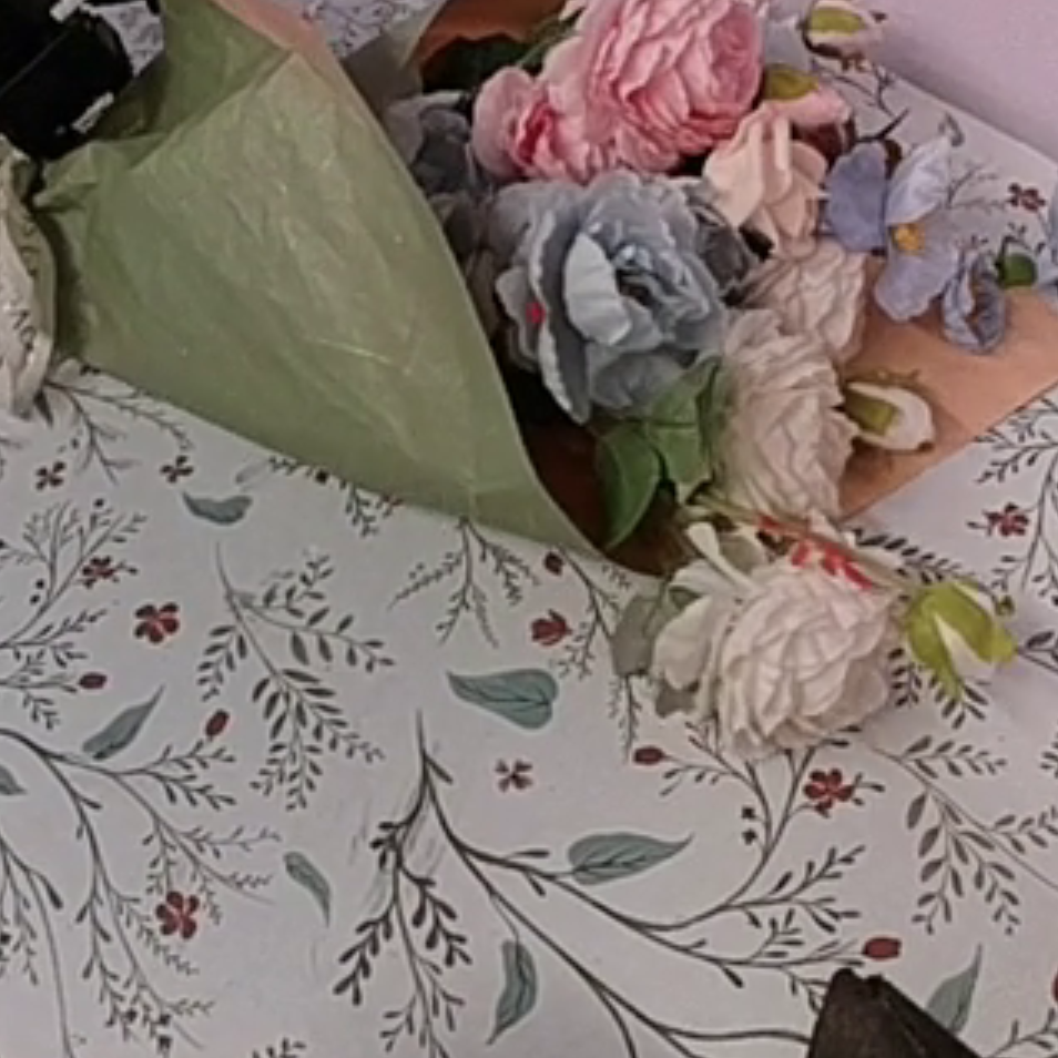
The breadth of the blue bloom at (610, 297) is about 2 in.
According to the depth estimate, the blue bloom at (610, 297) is 12 in from the camera.
